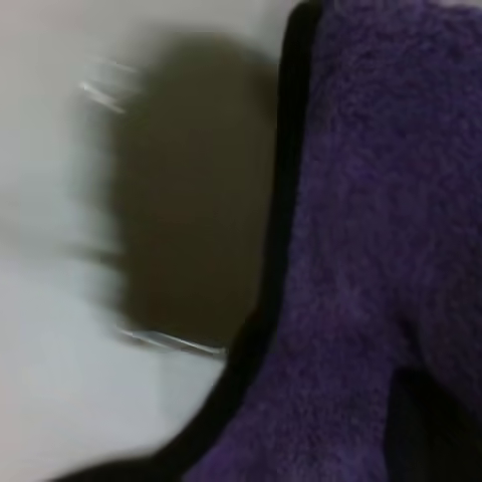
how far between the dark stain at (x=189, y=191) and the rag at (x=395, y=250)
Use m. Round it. About 0.05m, straight-line.
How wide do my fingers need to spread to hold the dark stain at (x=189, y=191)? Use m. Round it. Best guess: 0.04m.
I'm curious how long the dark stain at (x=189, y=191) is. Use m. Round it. I'd guess 0.08m.
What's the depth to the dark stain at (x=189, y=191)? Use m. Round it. Estimated at 0.15m.
